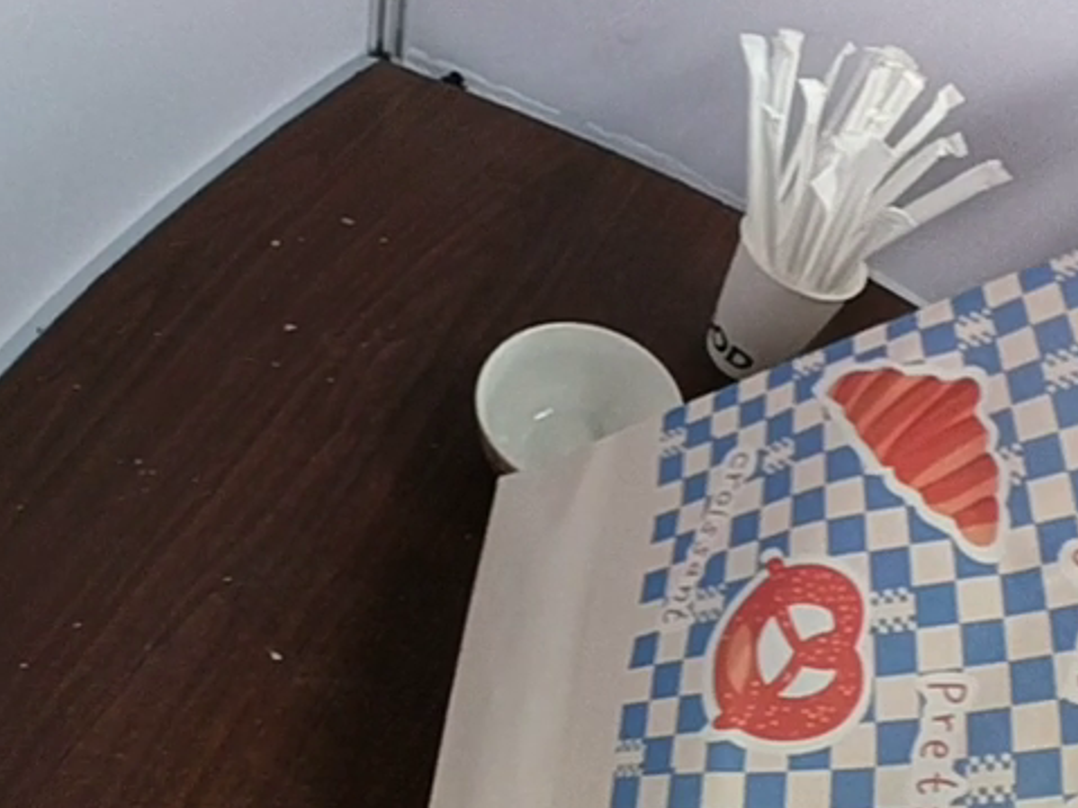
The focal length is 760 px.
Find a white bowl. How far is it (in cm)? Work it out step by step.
Position in the image: (563, 385)
Opposite edges: (479, 420), (645, 349)
Apparent size = sqrt((645 - 479)^2 + (420 - 349)^2) = 181 px
Physical size: about 10.8 cm
Distance from the camera = focal length * physical size / apparent size = 760 * 10.8 / 181 = 45.3 cm
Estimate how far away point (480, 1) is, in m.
0.643
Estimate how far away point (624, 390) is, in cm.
45.6
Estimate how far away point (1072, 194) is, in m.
0.541
